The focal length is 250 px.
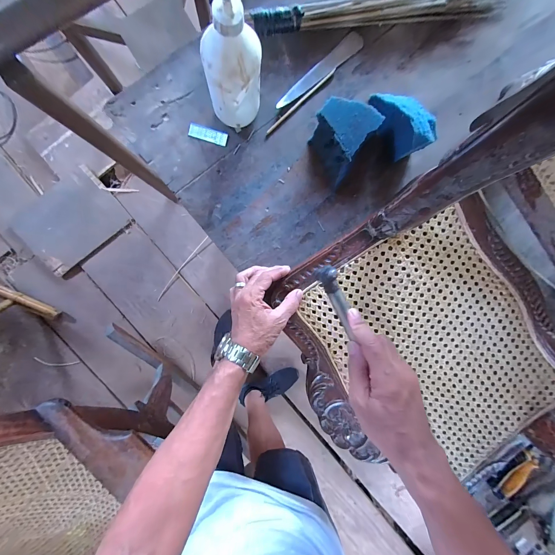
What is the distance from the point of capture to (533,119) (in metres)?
0.163

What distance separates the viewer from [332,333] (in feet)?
1.360

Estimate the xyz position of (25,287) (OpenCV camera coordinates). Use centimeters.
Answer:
(-103.1, 4.3, 102.8)

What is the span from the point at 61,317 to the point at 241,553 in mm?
1094

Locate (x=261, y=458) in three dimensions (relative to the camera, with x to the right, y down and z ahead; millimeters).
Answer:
(-44, 498, 692)

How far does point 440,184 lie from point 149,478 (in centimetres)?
43.8

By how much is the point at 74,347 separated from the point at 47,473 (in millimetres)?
564

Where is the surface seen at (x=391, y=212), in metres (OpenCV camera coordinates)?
(0.150, -0.086, 0.330)

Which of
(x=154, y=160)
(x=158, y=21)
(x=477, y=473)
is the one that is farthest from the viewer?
(x=158, y=21)

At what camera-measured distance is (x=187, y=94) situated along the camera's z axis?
0.398 meters

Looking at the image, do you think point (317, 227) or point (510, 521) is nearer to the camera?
point (317, 227)

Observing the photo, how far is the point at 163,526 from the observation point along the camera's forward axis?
0.839 ft

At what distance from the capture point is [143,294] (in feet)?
3.465

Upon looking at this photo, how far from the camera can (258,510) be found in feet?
1.441

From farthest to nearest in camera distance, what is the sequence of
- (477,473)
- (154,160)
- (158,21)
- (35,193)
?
(35,193) > (158,21) > (477,473) > (154,160)

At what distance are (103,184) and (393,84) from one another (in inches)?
43.18

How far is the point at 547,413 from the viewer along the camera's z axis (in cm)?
43.8

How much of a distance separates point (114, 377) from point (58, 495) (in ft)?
1.467

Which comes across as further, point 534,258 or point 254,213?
point 534,258

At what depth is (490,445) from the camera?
44.6cm

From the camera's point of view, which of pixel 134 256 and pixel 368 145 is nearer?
pixel 368 145

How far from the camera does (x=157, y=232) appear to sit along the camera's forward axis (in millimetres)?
1056

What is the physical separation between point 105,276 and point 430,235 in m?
1.145
